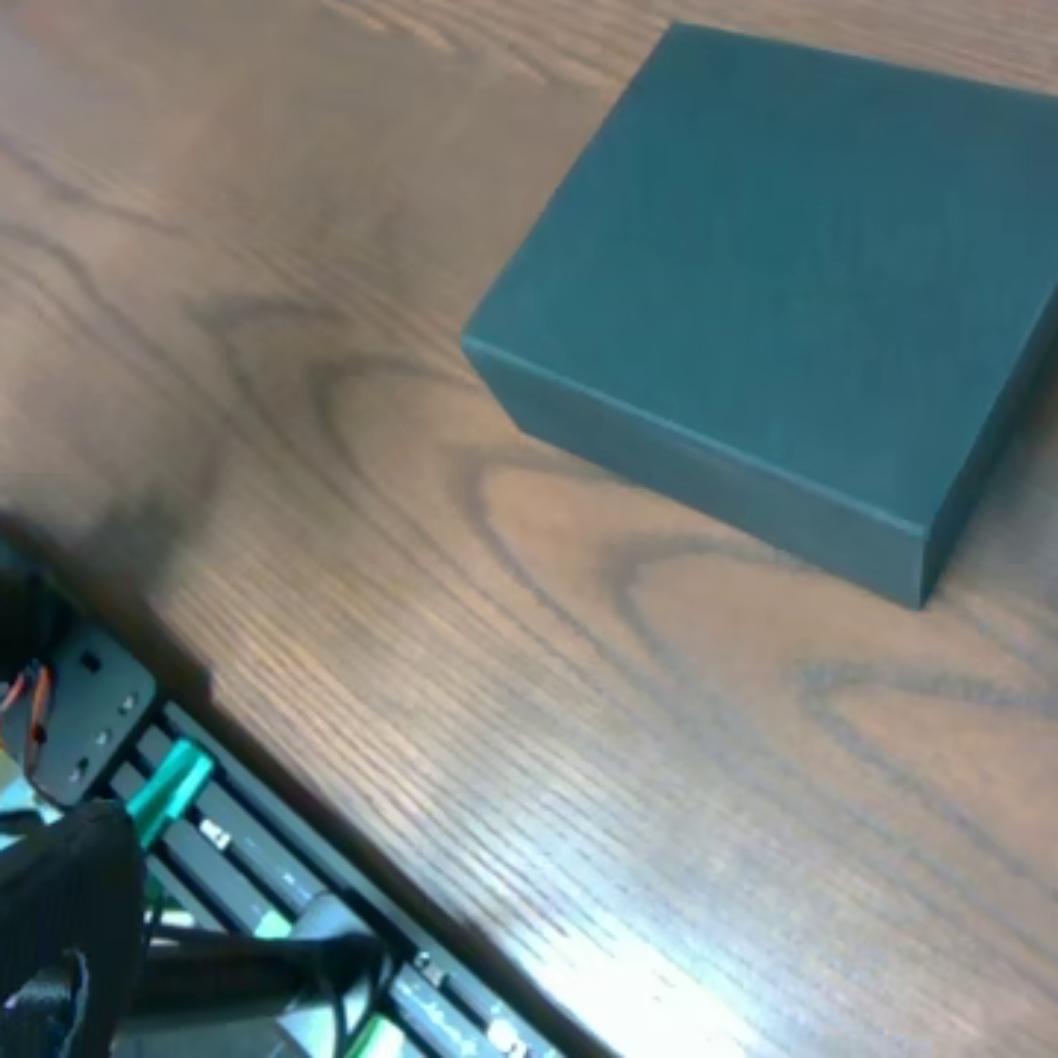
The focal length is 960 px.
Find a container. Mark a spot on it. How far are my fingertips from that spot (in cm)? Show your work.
Where the fingertips would meet: pixel (591, 874), depth ≈ 9.5 cm
Container: pixel (812, 295), depth ≈ 34.8 cm
Forward = object depth - fingertip depth = 34.8 - 9.5 = 25.3 cm
Right of the fingertips ≈ 8.0 cm
Down from the fingertips ≈ -11.9 cm
Straight-line distance = √(forward² + right² + down²) = √(25.3² + 8.0² + (-11.9)²) = 29.1 cm
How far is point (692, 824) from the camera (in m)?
0.37
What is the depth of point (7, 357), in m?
0.60
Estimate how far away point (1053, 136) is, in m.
0.34
